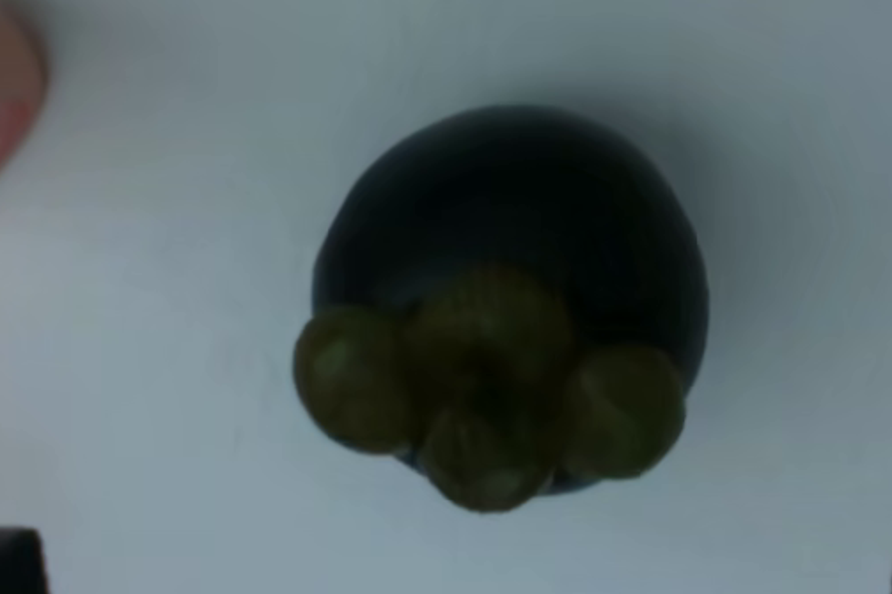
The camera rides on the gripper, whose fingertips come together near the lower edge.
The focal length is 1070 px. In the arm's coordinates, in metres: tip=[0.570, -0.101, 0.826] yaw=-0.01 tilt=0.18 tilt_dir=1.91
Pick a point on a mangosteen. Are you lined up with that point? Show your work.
Mangosteen: at (506, 304)
Spot straight below the gripper: (485, 483)
Offset right in the picture: about 0.003 m
Offset up in the picture: about 0.025 m
Picture right, in the arm's axes = (cos(yaw), sin(yaw)) = (cos(-0.01), sin(-0.01)) = (1.000, -0.010)
Picture up, in the arm's axes = (-sin(yaw), cos(yaw)) = (0.010, 1.000)
Move = offset right * picture right + offset up * picture up = 0.003 * (1.000, -0.010) + 0.025 * (0.010, 1.000) = (0.003, 0.025) m
Goal = tip + move = (0.570, -0.101) + (0.003, 0.025) = (0.573, -0.076) m
Length of the move = sqrt(0.003^2 + 0.025^2) = 0.025 m
Lined up (within 0.02 m)? 0.025 >= 0.02, so no
